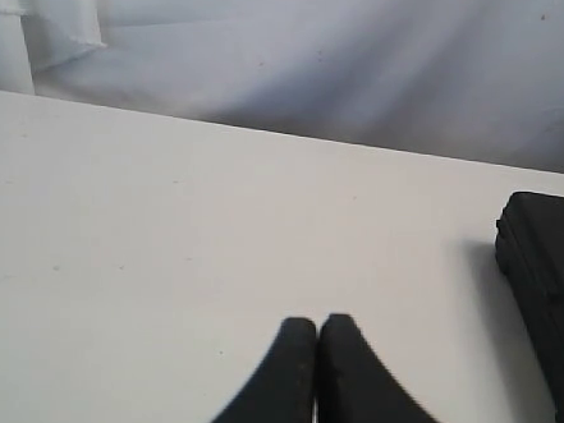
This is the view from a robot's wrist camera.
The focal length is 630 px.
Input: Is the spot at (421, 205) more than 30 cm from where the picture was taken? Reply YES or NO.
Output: YES.
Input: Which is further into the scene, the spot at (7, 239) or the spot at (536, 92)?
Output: The spot at (536, 92) is more distant.
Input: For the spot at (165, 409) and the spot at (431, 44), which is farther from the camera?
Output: It's the spot at (431, 44).
